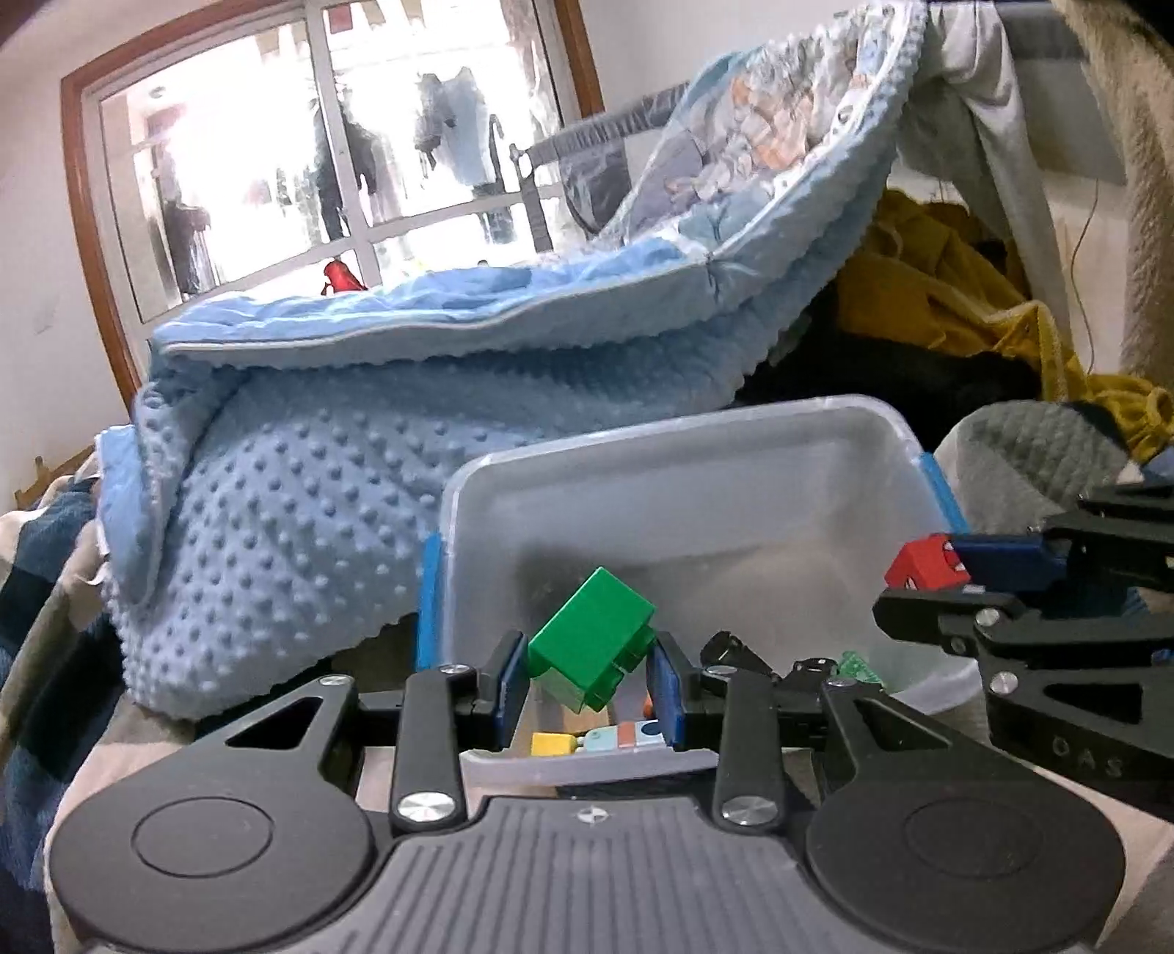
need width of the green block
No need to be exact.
34 mm

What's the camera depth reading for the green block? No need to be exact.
134 mm

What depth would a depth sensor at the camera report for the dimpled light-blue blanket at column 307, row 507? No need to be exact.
320 mm

